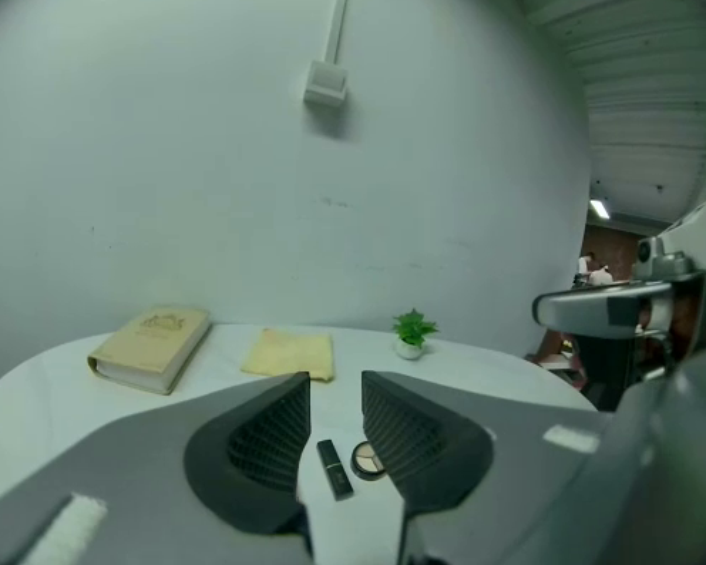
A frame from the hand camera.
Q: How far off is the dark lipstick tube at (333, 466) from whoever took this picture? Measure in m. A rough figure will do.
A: 0.21 metres
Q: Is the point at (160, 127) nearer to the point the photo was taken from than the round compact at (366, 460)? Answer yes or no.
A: no
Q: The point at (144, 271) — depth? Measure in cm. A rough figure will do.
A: 37 centimetres
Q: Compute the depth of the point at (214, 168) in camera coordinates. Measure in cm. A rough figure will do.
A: 37 centimetres
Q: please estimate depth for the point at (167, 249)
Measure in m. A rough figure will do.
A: 0.38 metres
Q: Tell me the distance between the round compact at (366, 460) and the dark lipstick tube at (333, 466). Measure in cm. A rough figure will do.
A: 4 centimetres
